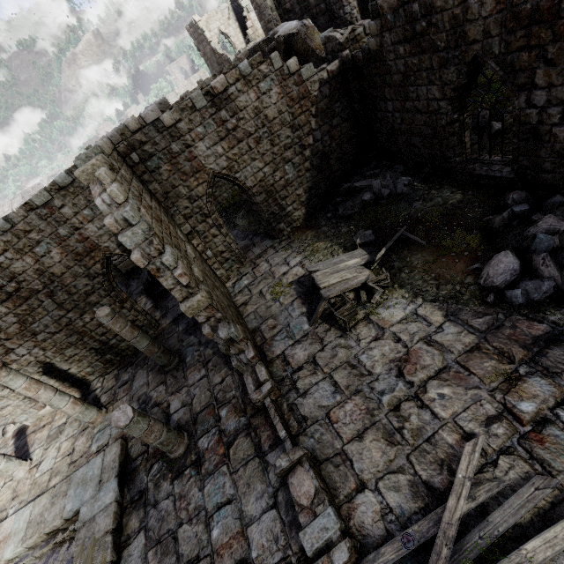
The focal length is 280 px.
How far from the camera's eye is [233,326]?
790cm

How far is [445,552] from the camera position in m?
4.29

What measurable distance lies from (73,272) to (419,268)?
12372 millimetres

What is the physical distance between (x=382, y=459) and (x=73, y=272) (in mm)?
11928

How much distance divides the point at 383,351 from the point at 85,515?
925cm

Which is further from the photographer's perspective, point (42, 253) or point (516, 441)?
point (42, 253)

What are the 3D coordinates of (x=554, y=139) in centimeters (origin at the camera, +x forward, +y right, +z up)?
(667, 645, 337)

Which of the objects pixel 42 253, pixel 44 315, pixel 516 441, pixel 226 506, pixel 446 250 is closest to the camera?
pixel 516 441

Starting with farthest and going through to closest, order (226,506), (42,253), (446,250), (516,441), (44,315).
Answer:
(44,315) > (42,253) > (446,250) > (226,506) > (516,441)

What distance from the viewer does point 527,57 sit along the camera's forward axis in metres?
6.16

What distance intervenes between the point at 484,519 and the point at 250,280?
9827mm

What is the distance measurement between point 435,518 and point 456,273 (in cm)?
563

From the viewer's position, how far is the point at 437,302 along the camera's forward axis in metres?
7.50

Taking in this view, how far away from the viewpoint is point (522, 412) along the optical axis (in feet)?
16.9

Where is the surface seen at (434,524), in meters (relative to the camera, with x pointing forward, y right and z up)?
(4.62, 2.50, -3.98)

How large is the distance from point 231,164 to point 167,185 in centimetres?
256

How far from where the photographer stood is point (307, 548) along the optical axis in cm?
470

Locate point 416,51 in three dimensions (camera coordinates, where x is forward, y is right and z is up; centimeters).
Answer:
(823, 392, 673)

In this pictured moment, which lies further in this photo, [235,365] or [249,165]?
[249,165]

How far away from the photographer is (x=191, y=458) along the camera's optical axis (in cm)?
775

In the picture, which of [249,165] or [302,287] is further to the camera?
[249,165]

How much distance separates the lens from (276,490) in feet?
20.3

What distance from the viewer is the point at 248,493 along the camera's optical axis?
21.1ft
